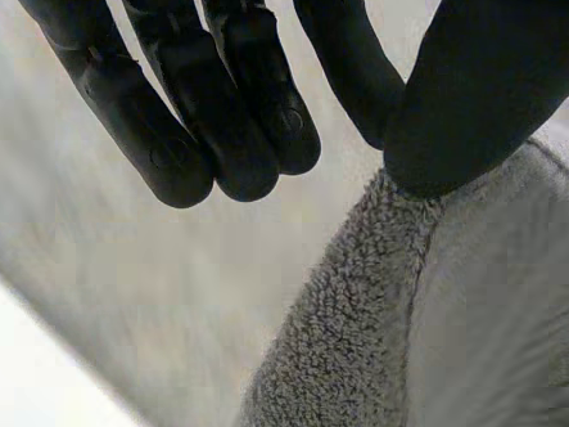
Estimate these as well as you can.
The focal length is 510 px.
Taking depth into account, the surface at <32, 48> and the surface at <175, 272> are 25 cm apart.
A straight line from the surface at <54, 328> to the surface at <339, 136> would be 34 cm long.
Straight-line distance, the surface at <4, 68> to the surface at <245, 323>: 33 cm.
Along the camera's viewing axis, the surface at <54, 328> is 50 cm out.
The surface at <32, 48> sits 47 cm from the camera.
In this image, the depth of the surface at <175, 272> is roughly 51 cm.
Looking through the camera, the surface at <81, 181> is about 49 cm away.
